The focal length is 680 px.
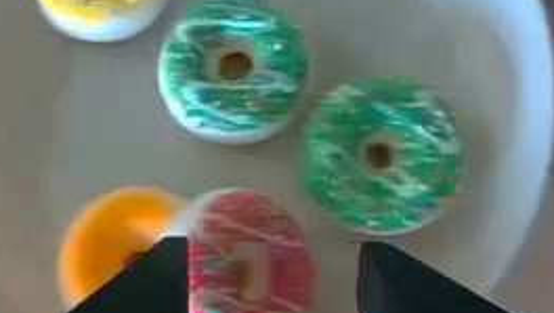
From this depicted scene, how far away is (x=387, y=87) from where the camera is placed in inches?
8.11

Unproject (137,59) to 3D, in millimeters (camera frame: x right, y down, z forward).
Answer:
(-49, -33, 232)

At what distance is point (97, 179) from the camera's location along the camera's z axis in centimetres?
22.2

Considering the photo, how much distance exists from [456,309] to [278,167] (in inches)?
5.38

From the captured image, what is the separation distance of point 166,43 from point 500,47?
108 mm

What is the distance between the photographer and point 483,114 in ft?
0.70

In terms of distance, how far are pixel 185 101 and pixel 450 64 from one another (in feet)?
0.28

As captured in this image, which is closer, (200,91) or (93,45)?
(200,91)

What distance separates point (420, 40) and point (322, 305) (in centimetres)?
9.2

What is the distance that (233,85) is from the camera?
0.21 meters

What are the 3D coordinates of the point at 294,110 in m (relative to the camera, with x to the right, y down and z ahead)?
(0.005, -0.014, 0.214)

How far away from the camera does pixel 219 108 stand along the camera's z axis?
0.683 ft

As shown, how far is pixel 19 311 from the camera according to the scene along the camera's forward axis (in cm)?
19.1

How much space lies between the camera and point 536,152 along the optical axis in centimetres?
19.3

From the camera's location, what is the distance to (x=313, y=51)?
22.9 cm

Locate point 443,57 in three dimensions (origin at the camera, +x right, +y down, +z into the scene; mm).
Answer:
(53, -32, 224)

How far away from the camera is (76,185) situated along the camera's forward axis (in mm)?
222

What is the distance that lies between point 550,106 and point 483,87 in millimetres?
26

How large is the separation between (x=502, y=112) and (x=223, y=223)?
9.1 centimetres
